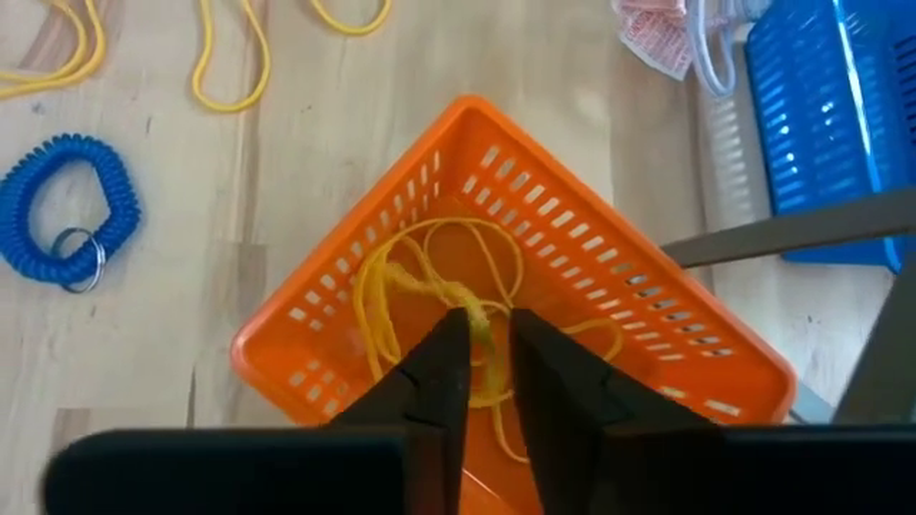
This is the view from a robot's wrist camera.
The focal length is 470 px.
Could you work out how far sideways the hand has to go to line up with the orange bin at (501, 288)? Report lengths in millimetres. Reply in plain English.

Laterally, the orange bin at (501, 288) lies away from the gripper tips by 9 millimetres to the right.

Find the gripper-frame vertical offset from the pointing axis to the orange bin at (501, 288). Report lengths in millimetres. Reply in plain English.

The up/down move of the end effector in its own frame that lines it up with the orange bin at (501, 288) is 28 millimetres down.

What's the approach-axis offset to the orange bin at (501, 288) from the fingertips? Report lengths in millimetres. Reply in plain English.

The forward offset of the orange bin at (501, 288) from the gripper's fingertips along the tool axis is 87 millimetres.

